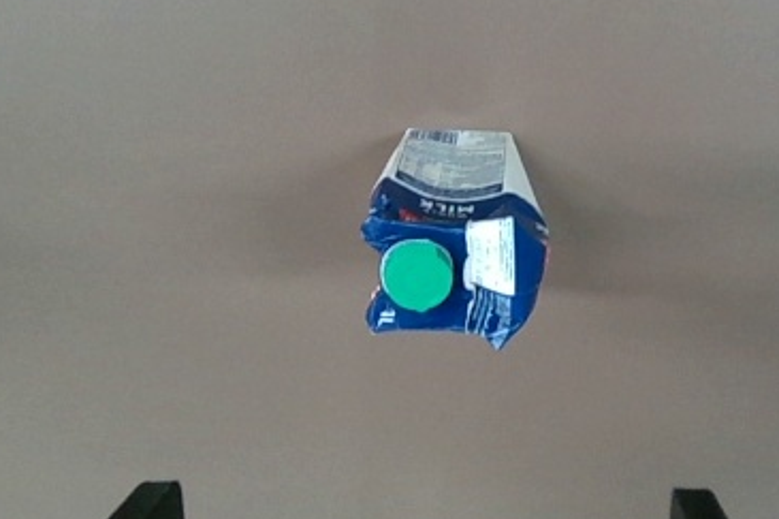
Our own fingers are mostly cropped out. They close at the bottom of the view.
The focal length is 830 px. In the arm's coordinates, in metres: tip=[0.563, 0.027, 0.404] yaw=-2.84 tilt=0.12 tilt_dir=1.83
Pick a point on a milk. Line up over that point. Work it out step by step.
Milk: pixel (451, 259)
Spot straight below the gripper: (463, 228)
Error right in the picture ≈ -0.006 m
Error up in the picture ≈ -0.015 m
Picture right, in the arm's axes = (cos(yaw), sin(yaw)) = (cos(-2.84), sin(-2.84)) = (-0.955, -0.297)
Picture up, in the arm's axes = (-sin(yaw), cos(yaw)) = (0.297, -0.955)
Move = error right · picture right + error up · picture up = -0.006 · (-0.955, -0.297) + (-0.015) · (0.297, -0.955) = (0.001, 0.016) m
New position = tip + move = (0.563, 0.027) + (0.001, 0.016) = (0.564, 0.043) m
Length of the move = √(0.001² + 0.016²) = 0.016 m
Lined up before the move (within 0.02 m)? 0.016 < 0.02, so yes
